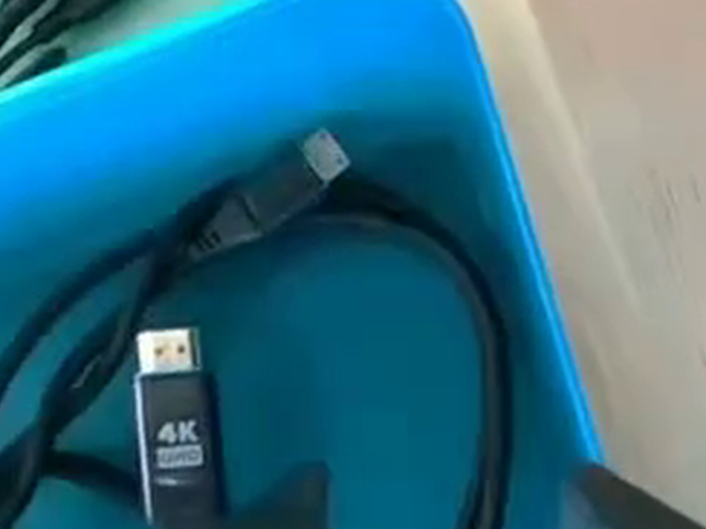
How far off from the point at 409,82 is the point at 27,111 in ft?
0.251

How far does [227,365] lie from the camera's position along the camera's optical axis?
0.238 m

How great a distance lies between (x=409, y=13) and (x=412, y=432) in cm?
9.9

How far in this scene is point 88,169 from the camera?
0.207 meters

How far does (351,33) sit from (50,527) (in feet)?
0.495

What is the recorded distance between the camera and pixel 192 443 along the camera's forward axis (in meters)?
0.214

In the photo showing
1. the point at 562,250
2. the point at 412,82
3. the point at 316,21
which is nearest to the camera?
the point at 316,21

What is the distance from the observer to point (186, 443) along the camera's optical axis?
21.4 centimetres

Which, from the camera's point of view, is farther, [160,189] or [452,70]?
[160,189]

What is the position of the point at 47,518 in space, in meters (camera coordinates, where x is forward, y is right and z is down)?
(0.244, -0.081, 0.068)

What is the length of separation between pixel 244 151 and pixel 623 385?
0.102 meters

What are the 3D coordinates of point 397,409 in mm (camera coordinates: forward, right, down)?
(226, 11, 35)

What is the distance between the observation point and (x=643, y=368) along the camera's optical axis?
0.213m

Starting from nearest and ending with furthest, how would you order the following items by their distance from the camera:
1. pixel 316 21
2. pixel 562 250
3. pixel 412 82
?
1. pixel 316 21
2. pixel 412 82
3. pixel 562 250

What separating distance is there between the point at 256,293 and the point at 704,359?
0.109m

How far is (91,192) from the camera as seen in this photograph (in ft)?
0.712

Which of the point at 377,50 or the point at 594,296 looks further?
the point at 594,296

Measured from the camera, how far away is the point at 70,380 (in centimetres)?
24.4

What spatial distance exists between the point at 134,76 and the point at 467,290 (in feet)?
0.298

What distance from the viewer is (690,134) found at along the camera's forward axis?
218mm

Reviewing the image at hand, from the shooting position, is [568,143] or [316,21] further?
[568,143]

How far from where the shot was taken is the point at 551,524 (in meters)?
0.213

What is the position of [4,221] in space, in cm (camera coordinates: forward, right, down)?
(22.0, -8.1, -1.0)
